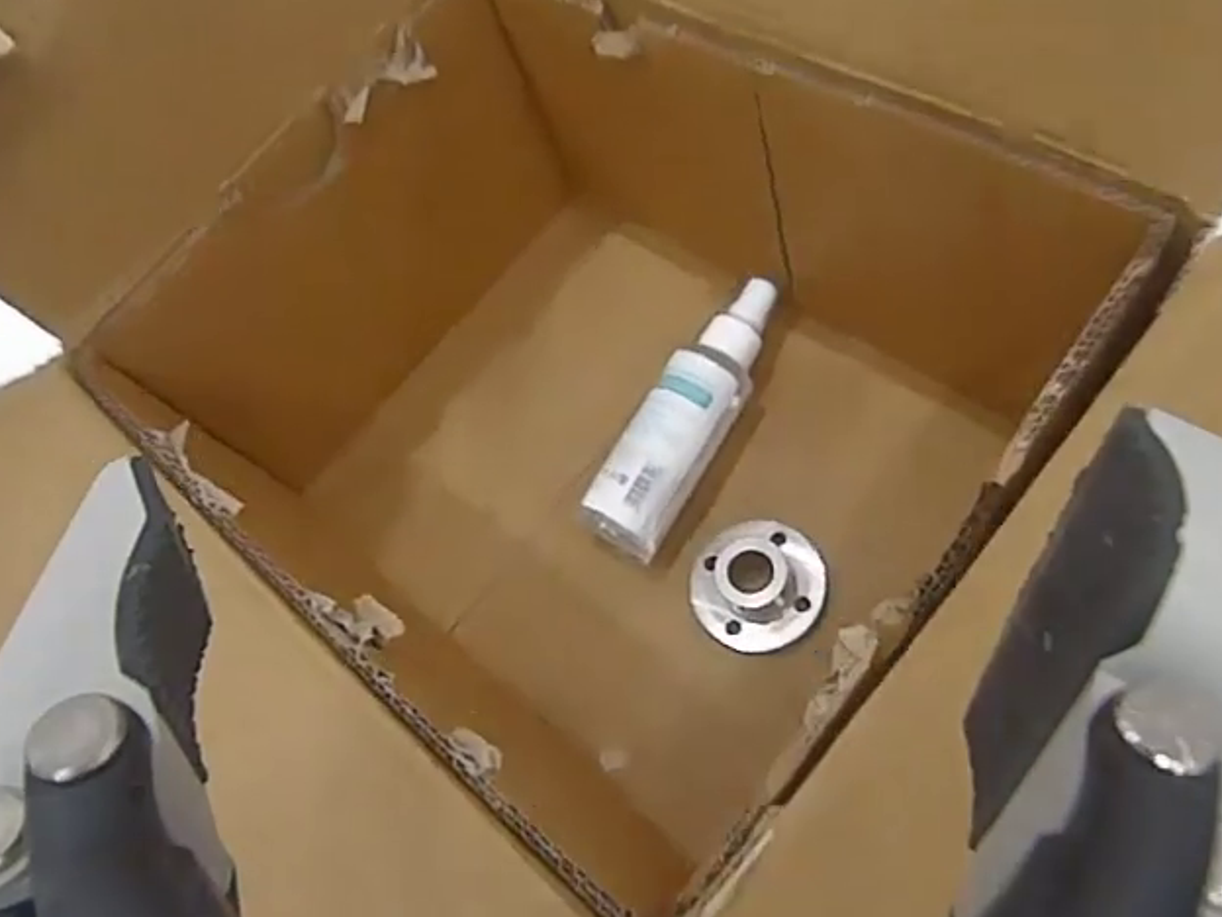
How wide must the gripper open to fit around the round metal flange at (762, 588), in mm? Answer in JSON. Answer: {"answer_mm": 58}
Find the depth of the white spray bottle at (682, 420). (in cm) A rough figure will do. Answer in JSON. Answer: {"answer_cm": 40}
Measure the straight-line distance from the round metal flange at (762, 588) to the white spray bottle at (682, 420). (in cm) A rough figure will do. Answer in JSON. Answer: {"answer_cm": 8}
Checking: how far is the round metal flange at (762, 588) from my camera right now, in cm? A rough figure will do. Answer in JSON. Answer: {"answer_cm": 39}
